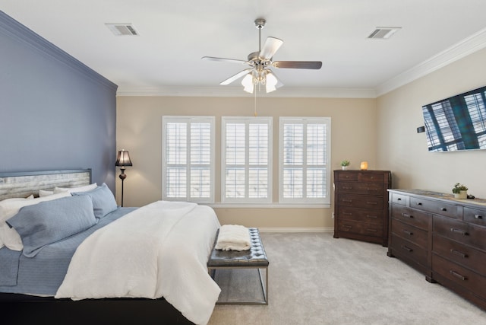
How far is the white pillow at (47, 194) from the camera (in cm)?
306.4
